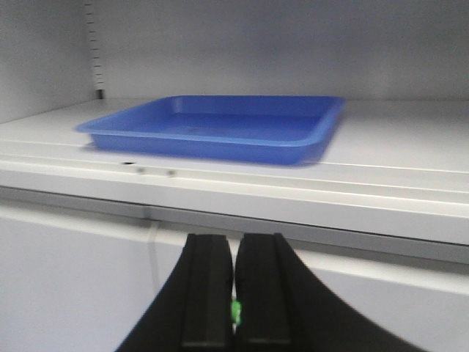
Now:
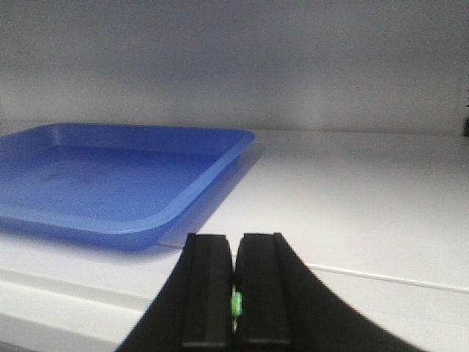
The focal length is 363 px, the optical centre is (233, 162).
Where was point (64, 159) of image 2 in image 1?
[192, 121]
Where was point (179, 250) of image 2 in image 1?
[320, 164]
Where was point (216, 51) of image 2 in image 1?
[299, 36]
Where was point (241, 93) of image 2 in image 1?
[319, 71]
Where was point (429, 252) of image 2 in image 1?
out of view
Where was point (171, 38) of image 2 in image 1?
[261, 27]
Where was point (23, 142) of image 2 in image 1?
[157, 109]
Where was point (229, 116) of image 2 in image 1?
[307, 90]
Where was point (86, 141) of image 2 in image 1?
[200, 110]
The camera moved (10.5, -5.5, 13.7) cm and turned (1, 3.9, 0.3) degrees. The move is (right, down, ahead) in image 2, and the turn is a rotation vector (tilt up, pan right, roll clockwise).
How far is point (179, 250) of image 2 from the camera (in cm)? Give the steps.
In image 1: (320, 164)
Lens distortion: small
With the camera's turn undone = (320, 164) rotated by (-1, -3.9, -0.3) degrees = (294, 170)
Shift in x = 294 − 179 = 115 px
Pixels from centre = 294 − 233 = 61 px
Depth = (focal length × move right − pixels from centre × move ahead) / shift = (363 × 10.5 − 61 × 13.7) / 115 = (3811.5 − 835.7) / 115 = 2975.8 / 115 = 25.9 cm
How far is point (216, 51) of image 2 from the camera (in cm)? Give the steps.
In image 1: (299, 36)
Lens distortion: small
With the camera's turn undone = (299, 36) rotated by (-1, -3.9, -0.3) degrees = (273, 44)
Shift in x = 273 − 216 = 57 px
Pixels from centre = 273 − 233 = 40 px
Depth = (focal length × move right − pixels from centre × move ahead) / shift = (363 × 10.5 − 40 × 13.7) / 57 = (3811.5 − 548) / 57 = 3263.5 / 57 = 57.3 cm
